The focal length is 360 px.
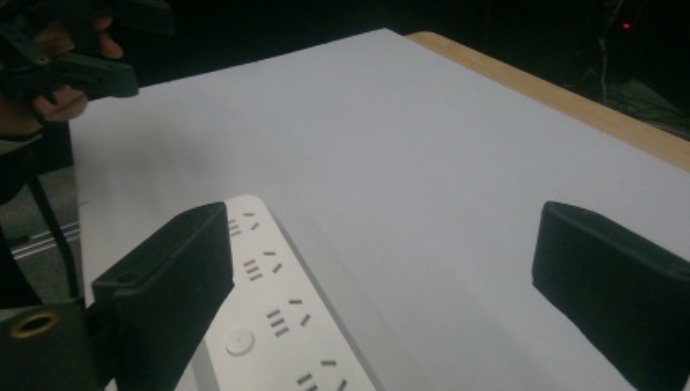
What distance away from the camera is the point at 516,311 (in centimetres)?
24.0

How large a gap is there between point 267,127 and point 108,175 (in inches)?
6.67

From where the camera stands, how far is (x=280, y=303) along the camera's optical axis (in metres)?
0.212

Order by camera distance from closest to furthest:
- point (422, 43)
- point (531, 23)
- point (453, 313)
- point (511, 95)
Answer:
point (453, 313) < point (511, 95) < point (422, 43) < point (531, 23)

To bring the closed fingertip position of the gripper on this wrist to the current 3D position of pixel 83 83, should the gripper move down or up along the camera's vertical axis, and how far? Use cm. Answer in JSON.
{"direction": "up", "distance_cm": 8.0}

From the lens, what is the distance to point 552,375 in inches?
8.24

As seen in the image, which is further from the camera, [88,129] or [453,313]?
[88,129]

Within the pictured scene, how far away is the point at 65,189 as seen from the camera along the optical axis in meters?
1.265

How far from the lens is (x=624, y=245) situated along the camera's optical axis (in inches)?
2.78

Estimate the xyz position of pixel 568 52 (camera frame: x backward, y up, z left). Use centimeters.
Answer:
(-153.2, 62.1, -97.9)

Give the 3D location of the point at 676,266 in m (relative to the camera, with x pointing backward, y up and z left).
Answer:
(-0.064, -0.013, -0.060)

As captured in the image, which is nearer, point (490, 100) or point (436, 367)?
point (436, 367)

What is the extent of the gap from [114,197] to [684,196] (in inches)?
20.57

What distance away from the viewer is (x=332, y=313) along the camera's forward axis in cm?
24.1

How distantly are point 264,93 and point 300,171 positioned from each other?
179mm

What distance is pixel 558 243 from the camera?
85mm

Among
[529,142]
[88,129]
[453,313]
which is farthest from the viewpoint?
[88,129]

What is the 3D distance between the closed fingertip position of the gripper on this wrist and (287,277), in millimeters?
130

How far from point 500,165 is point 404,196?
112 mm

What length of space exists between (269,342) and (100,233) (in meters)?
0.198

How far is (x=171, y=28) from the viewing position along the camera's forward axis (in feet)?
0.973

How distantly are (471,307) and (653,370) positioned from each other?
0.185 m

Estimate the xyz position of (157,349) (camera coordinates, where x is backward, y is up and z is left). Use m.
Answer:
(-0.061, -0.027, 0.033)

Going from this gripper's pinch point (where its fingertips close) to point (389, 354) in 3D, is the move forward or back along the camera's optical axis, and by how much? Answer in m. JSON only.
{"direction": "forward", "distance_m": 0.108}

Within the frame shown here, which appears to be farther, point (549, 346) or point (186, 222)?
point (549, 346)

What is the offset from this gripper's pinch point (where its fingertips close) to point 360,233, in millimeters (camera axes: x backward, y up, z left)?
(-180, -25, -4)

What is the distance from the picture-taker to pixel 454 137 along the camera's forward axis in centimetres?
39.3
